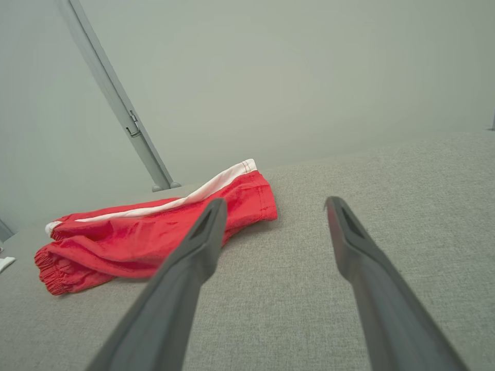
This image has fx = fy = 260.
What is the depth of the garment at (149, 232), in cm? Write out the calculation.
Physical span ≈ 28.1 cm
Edge pixels: (39, 267), (272, 195)
Apparent span = √((272 − 39)² + (267 − 195)²) = 244 px
Depth = focal length × physical span ÷ apparent span = 260 × 28.1 ÷ 244 = 29.9 cm
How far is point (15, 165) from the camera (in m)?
0.892
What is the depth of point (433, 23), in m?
0.499
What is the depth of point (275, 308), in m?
0.204
